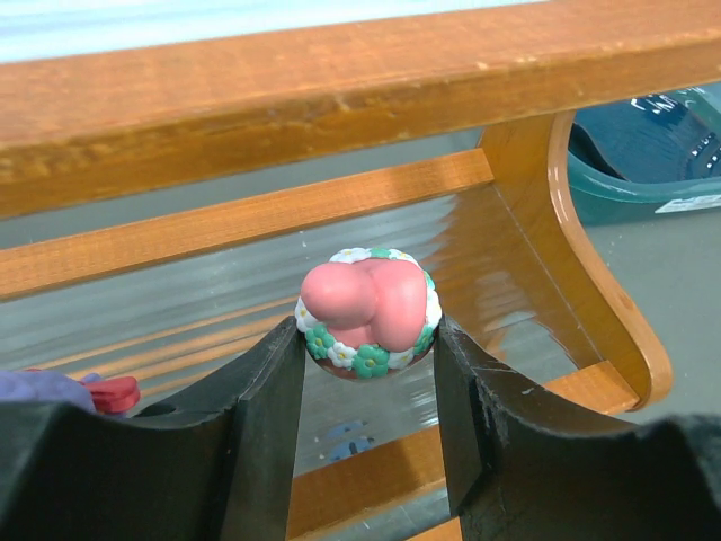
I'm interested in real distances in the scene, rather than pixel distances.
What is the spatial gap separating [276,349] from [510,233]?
0.496 feet

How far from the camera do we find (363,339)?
0.387ft

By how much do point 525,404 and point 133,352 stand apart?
21.0 centimetres

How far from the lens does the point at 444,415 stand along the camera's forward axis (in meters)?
0.122

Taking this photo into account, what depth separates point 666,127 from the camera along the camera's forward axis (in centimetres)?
47.0

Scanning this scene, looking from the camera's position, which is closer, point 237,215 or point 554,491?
point 554,491

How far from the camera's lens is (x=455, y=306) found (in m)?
0.206

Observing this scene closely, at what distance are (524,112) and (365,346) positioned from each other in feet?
0.247

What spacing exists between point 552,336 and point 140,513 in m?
0.184

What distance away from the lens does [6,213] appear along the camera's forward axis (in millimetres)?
45

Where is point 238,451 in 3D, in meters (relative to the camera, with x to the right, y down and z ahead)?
(-0.021, 0.030, 0.072)

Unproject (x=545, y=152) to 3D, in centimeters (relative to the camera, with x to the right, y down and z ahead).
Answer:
(7.8, -5.2, 19.1)

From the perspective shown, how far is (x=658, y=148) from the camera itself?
456 millimetres

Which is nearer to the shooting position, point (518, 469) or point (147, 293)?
point (518, 469)

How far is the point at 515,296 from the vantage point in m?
0.206

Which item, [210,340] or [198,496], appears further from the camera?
[210,340]

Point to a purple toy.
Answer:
[44,388]

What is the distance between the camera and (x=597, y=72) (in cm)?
6.1
